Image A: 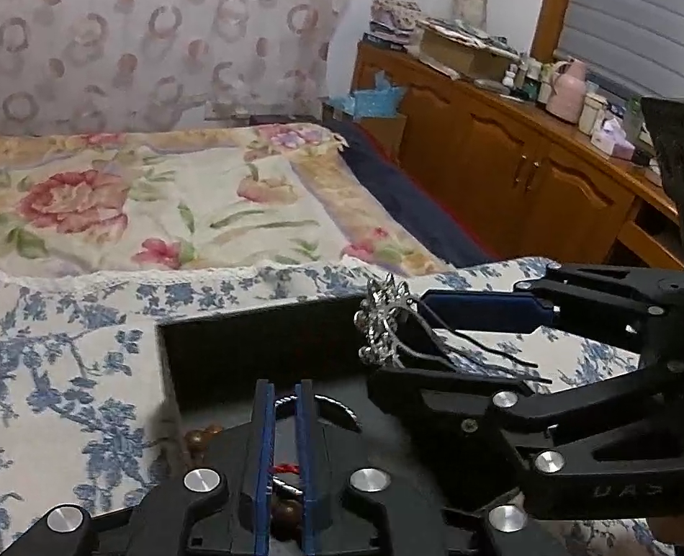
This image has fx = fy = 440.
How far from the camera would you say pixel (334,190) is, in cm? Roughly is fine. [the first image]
109 centimeters.

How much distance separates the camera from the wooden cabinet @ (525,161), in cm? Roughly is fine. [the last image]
139 centimeters.

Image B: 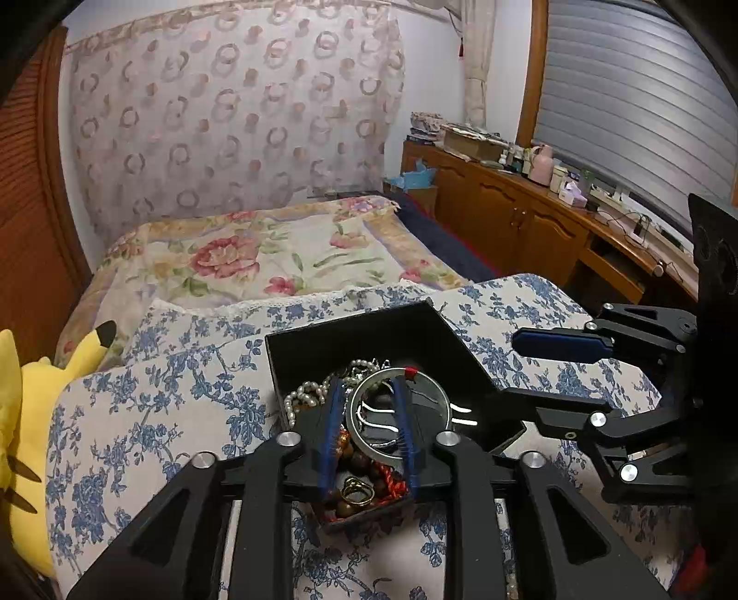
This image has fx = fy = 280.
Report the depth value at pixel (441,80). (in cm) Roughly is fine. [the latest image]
161 centimeters.

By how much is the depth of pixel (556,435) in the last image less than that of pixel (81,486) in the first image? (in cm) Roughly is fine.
8 centimeters.

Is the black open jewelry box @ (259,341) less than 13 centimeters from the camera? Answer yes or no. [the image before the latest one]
No.

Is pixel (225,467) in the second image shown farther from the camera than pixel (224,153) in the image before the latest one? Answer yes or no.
No.

